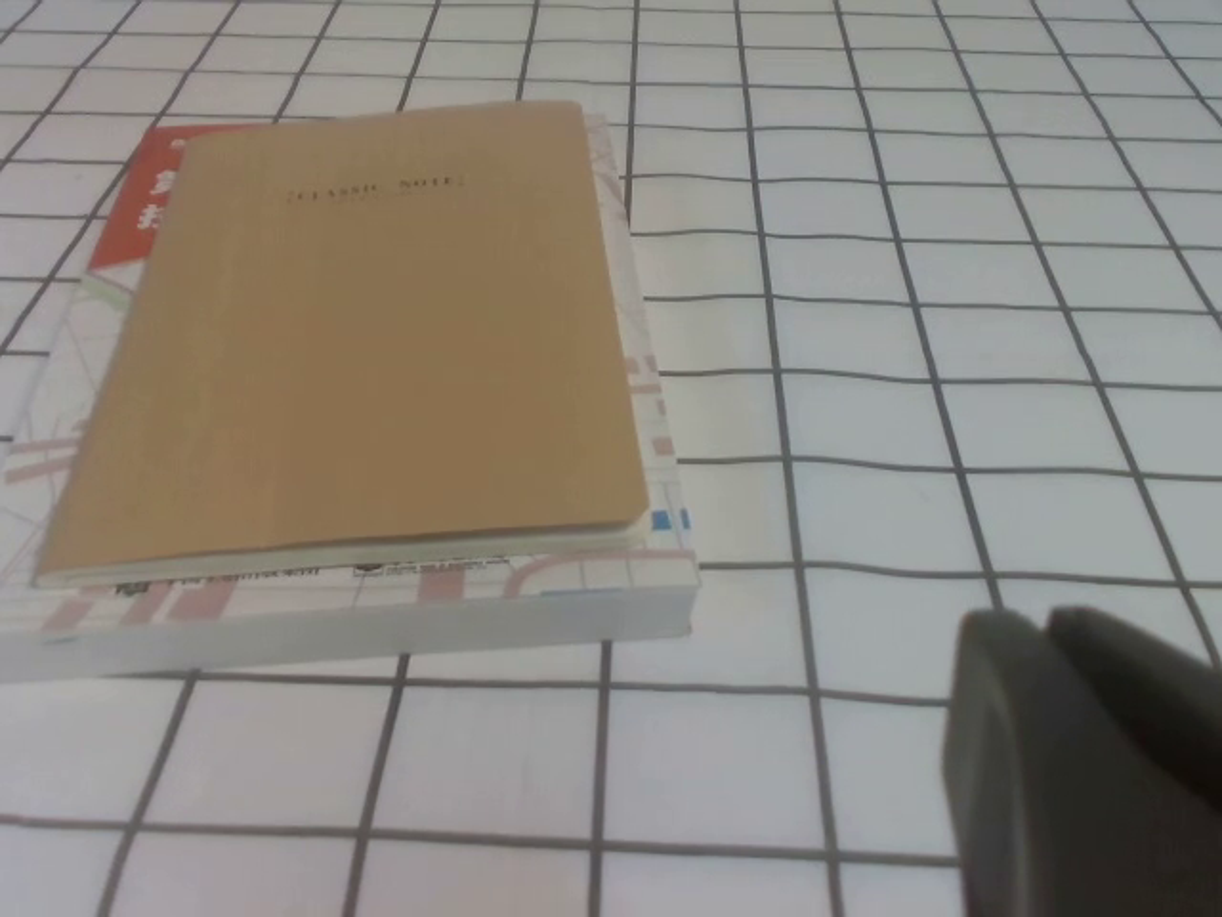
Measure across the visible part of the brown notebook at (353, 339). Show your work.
Actual size ≈ 14.1 cm
Endpoints: (115, 357), (615, 321)
Size in pixels = √((615 − 115)² + (357 − 321)²) = 501 px
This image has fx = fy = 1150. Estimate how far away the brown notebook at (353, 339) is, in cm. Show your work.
Distance = focal length × actual size / size in pixels = 1150 × 14.1 / 501 = 32.4 cm
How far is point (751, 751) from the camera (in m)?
0.256
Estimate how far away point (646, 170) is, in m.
0.444
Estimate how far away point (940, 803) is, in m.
0.245
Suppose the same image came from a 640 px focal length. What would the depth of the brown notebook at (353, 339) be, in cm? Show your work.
Distance = focal length × actual size / size in pixels = 640 × 14.1 / 501 = 18.0 cm
